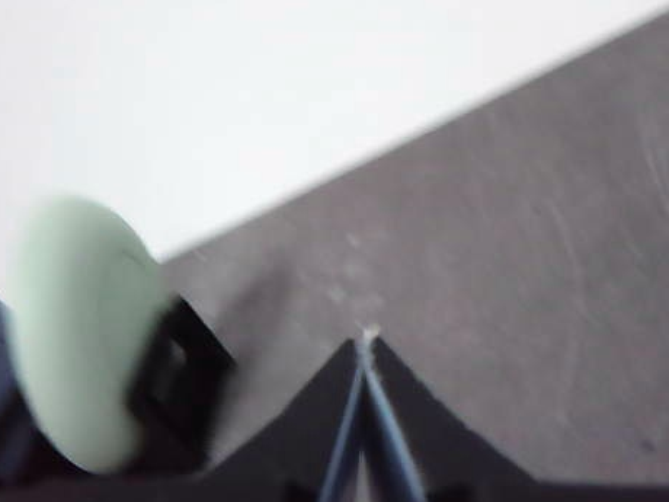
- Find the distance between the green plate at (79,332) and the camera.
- ~42.2 centimeters
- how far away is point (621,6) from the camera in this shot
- ~67.2 centimeters
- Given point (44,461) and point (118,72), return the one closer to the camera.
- Point (44,461)
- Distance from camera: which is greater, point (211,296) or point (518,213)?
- Point (211,296)
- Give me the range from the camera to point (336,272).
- ~60.9 centimeters
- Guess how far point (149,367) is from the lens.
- ~47.5 centimeters
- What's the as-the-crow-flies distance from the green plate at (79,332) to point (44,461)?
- ~20.3 centimeters
